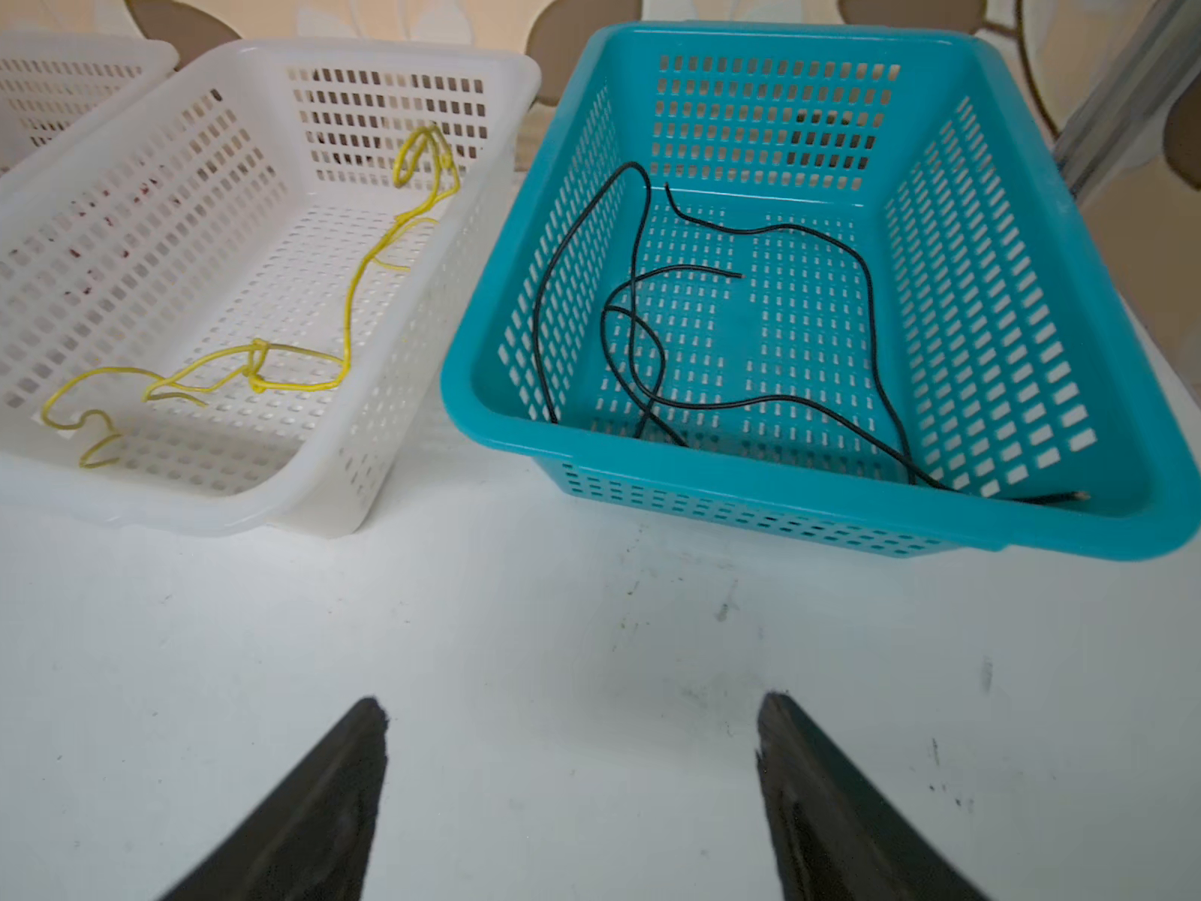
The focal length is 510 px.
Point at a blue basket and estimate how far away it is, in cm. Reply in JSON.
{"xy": [867, 136], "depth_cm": 37.3}
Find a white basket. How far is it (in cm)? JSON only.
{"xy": [191, 236], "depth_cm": 36.3}
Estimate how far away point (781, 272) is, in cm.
37.0
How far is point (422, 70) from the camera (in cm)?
36.5
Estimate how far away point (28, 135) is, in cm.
46.4
